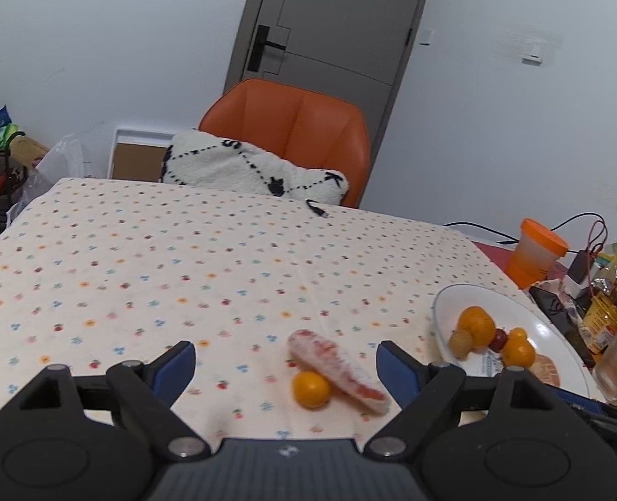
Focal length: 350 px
<question>Next: the surface at (554, 189) or the pomelo wedge at (337, 374), which is closer to the camera?</question>
<answer>The pomelo wedge at (337, 374)</answer>
<question>Depth check: which is nearer the camera, the small orange at (312, 389) or the surface at (54, 82)?</question>
<answer>The small orange at (312, 389)</answer>
<question>Camera-to-surface at (22, 313) range?</question>
<answer>About 19.2 centimetres</answer>
<question>How much distance lies between the desk at (129, 257) and the surface at (379, 112), point to point?</question>
<answer>About 171.4 centimetres</answer>
